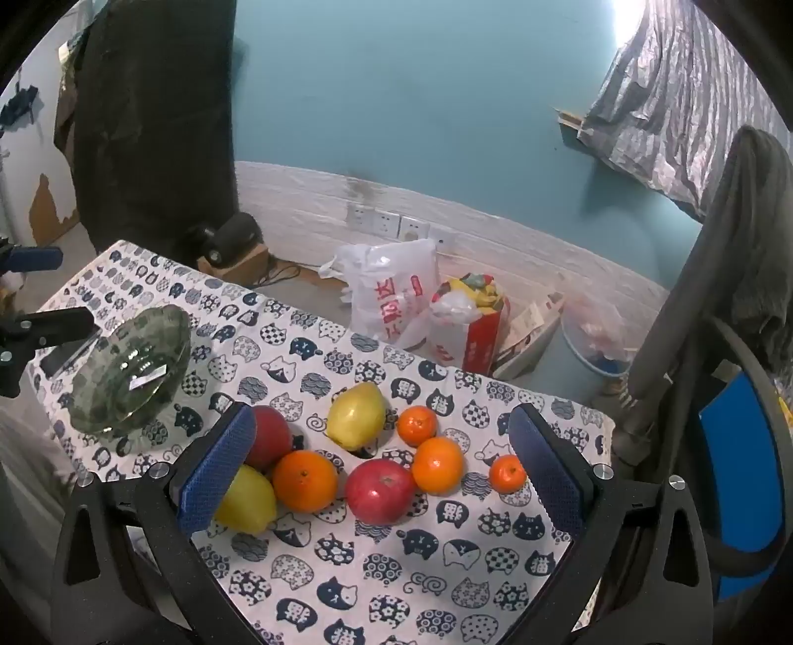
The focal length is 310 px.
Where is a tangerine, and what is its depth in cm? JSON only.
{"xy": [417, 424], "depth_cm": 32.9}
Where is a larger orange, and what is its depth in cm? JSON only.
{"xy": [304, 478], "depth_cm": 26.0}
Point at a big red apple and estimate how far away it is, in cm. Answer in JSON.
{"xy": [378, 491], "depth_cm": 25.5}
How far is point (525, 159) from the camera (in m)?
0.607
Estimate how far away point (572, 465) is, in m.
0.068
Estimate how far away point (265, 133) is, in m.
0.820
